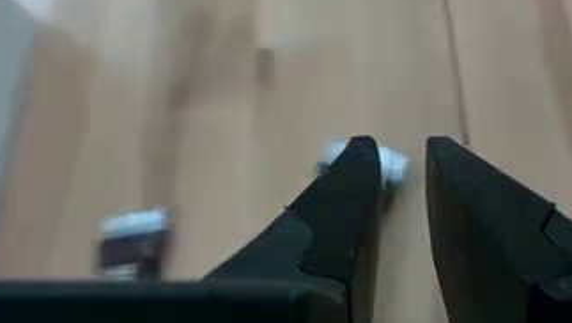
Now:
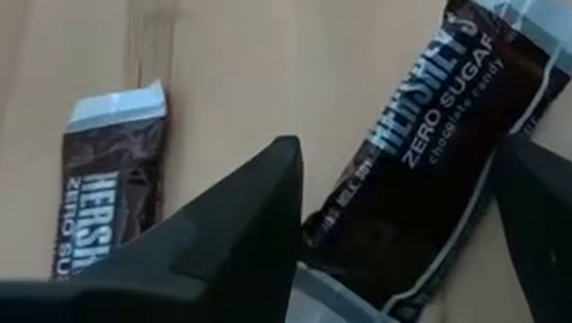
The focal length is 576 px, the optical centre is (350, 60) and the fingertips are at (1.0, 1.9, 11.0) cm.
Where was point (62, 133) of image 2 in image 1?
[98, 239]
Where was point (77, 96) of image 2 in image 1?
[105, 215]
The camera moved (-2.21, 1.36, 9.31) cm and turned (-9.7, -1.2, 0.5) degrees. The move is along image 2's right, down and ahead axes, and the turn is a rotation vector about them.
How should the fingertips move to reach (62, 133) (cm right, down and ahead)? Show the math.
In image 1: (98, 239)
Lens distortion: small
With the camera's turn undone = (98, 239) rotated by (9.7, 1.2, -0.5) degrees = (122, 137)
Shift in x = 122 - 62 = 60 px
Pixels from centre = 122 - 350 = -228 px
Depth = (focal length * move right - pixels from centre * move ahead) / shift = (576 * (-2.21) - (-228) * 9.31) / 60 = (-1272.96 - (-2122.68)) / 60 = 849.72 / 60 = 14.2 cm
Right of the camera = (x - centre x) * depth / focal length = (62 - 350) * 14.2 / 576 = -7.1 cm
Down from the camera = (y - centre y) * depth / focal length = (133 - 60) * 14.2 / 576 = 1.8 cm
Offset = (right, down, depth) - fingertips = (-7.1, 1.8, 14.2) - (1.0, 1.9, 11.0) = (-8.1, -0.1, 3.2) cm
Between the fingers? no
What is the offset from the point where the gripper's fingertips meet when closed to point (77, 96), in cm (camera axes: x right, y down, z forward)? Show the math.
In image 1: (105, 215)
Lens distortion: small
With the camera's turn undone = (105, 215) rotated by (9.7, 1.2, -0.5) degrees = (127, 115)
Shift in x = 127 - 77 = 50 px
Pixels from centre = 127 - 350 = -223 px
Depth = (focal length * move right - pixels from centre * move ahead) / shift = (576 * (-2.21) - (-223) * 9.31) / 50 = (-1272.96 - (-2076.13)) / 50 = 803.17 / 50 = 16.1 cm
Right of the camera = (x - centre x) * depth / focal length = (77 - 350) * 16.1 / 576 = -7.6 cm
Down from the camera = (y - centre y) * depth / focal length = (96 - 60) * 16.1 / 576 = 1.0 cm
Offset = (right, down, depth) - fingertips = (-7.6, 1.0, 16.1) - (1.0, 1.9, 11.0) = (-8.6, -0.9, 5.1) cm
Between the fingers? no
